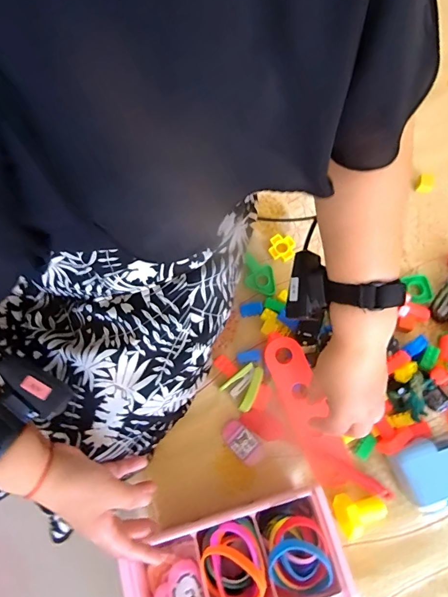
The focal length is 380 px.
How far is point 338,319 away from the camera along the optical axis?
37.3 cm

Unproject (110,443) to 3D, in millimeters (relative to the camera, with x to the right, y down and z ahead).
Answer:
(-127, 160, 423)

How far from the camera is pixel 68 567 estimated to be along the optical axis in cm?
101.0

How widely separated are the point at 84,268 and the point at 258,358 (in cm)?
27.2

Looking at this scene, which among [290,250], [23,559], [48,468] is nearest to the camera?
[48,468]

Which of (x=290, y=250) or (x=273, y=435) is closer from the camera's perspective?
(x=273, y=435)

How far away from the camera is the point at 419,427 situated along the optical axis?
1.658 feet

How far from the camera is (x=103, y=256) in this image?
1.131ft

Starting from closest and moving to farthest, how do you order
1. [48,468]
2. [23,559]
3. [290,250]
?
[48,468], [290,250], [23,559]

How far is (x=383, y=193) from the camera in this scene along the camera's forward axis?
31.4 centimetres

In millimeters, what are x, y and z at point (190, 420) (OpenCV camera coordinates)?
(-46, 163, 513)

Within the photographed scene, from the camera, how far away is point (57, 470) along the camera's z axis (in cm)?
34.6

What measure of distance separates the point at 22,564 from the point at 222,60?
1.201 metres

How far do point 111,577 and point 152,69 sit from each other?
1.263 metres

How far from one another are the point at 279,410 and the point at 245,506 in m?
0.126

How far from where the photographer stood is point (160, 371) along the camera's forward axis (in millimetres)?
423

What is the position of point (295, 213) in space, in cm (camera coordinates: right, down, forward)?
(11.3, -13.4, 60.9)

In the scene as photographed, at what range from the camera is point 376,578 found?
469 millimetres

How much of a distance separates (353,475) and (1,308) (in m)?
0.483

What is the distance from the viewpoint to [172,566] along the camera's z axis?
0.430m

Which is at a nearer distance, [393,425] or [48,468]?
[48,468]

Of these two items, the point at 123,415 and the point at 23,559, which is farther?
the point at 23,559

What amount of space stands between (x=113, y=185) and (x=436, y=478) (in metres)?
0.473
